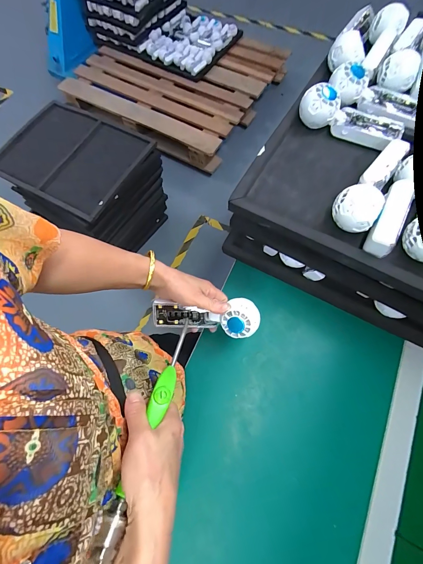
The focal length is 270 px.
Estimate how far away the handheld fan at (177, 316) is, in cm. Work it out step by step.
Opposite edges: (152, 318), (261, 318)
Real size ≈ 17.9 cm
Apparent size = 261 - 152 = 109 px
Depth = focal length × real size / apparent size = 270 × 17.9 / 109 = 44.3 cm
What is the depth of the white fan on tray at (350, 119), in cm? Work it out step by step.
Opposite edges: (306, 90), (400, 139)
Real size ≈ 17.7 cm
Apparent size = √((400 - 306)² + (139 - 90)²) = 106 px
Depth = focal length × real size / apparent size = 270 × 17.7 / 106 = 45.1 cm
